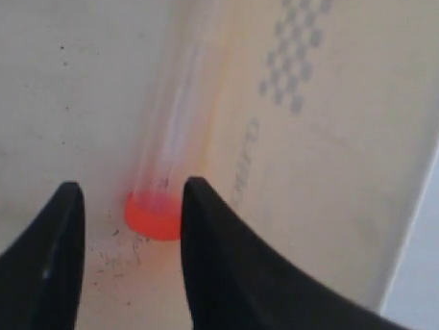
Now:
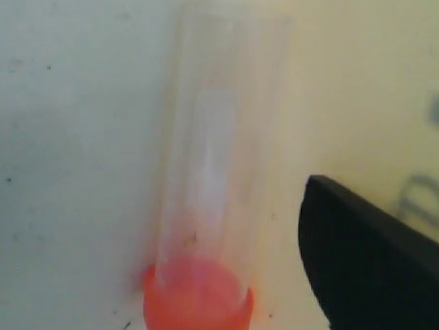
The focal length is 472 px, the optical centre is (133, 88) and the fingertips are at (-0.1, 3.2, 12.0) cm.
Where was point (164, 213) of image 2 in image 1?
[141, 164]
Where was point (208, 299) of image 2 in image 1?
[160, 211]
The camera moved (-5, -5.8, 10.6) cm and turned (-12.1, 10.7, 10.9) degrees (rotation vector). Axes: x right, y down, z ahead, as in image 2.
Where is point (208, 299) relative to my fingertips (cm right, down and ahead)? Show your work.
In image 1: (160, 211)
Lens distortion: small
Without the rotation = (160, 211) rotated by (12.1, -10.7, -10.9) degrees = (85, 110)
Parallax in y = 110 − 299 = -189 px
Pixels from centre = 110 − 88 = 22 px
Depth = (focal length × move down − pixels from centre × move ahead) ÷ parallax = (472 × (-5.8) − 22 × 10.6) ÷ (-189) = (-2737.6 − 233.2) ÷ (-189) = -2970.8 ÷ (-189) = 15.7 cm
Right of the camera = (x − centre x) × depth ÷ focal length = (208 − 133) × 15.7 ÷ 472 = 2.5 cm
Down from the camera = (y − centre y) × depth ÷ focal length = (299 − 88) × 15.7 ÷ 472 = 7.0 cm
From the fingertips = (right, down, depth) − fingertips = (2.5, 7.0, 15.7) − (-0.1, 3.2, 12.0) = (2.6, 3.8, 3.7) cm
Is that point where the fingertips would close? no
